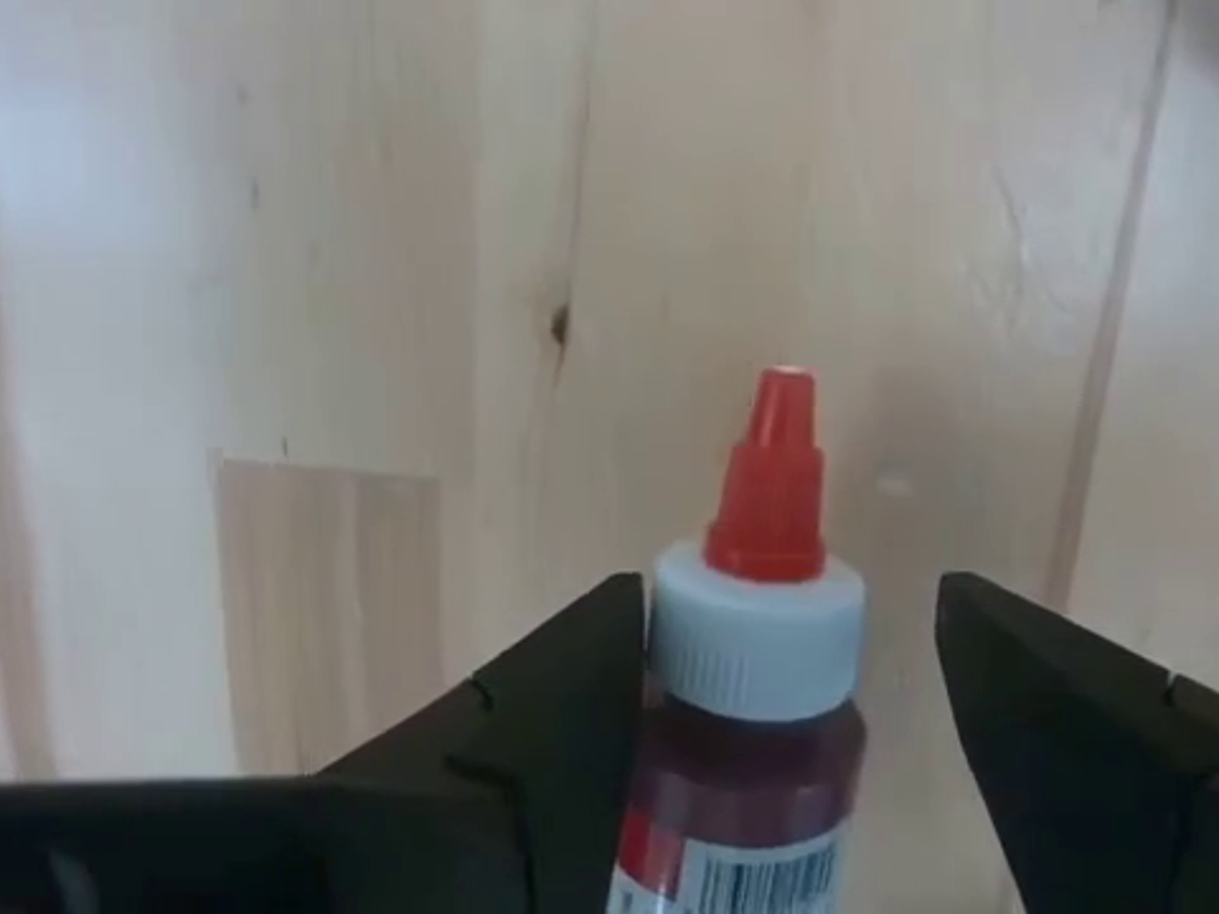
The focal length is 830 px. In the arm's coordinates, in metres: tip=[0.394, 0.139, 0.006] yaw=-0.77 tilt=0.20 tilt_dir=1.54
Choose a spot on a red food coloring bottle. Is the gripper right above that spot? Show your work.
Red food coloring bottle: pixel (752, 724)
Spot straight below the gripper: (793, 602)
Offset right in the image ≈ -0.004 m
Offset up in the image ≈ -0.009 m
Image right, in the arm's axes = (cos(yaw), sin(yaw)) = (cos(-0.77), sin(-0.77)) = (0.718, -0.696)
Image up, in the arm's axes = (-sin(yaw), cos(yaw)) = (0.696, 0.718)
Move = offset right * image right + offset up * image up = -0.004 * (0.718, -0.696) + (-0.009) * (0.696, 0.718) = (-0.009, -0.004) m
Target = tip + move = (0.394, 0.139) + (-0.009, -0.004) = (0.385, 0.135) m
Length of the move = sqrt((-0.009)^2 + (-0.004)^2) = 0.010 m
Lined up (within 0.02 m)? 0.010 < 0.02, so yes
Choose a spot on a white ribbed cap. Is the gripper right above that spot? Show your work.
White ribbed cap: pixel (752, 643)
Spot straight below the gripper: (793, 602)
Offset right in the image ≈ -0.004 m
Offset up in the image ≈ 0.001 m
Image right, in the arm's axes = (cos(yaw), sin(yaw)) = (cos(-0.77), sin(-0.77)) = (0.718, -0.696)
Image up, in the arm's axes = (-sin(yaw), cos(yaw)) = (0.696, 0.718)
Move = offset right * image right + offset up * image up = -0.004 * (0.718, -0.696) + 0.001 * (0.696, 0.718) = (-0.002, 0.004) m
Target = tip + move = (0.394, 0.139) + (-0.002, 0.004) = (0.392, 0.143) m
Length of the move = sqrt((-0.002)^2 + 0.004^2) = 0.004 m
Lined up (within 0.02 m)? 0.004 < 0.02, so yes
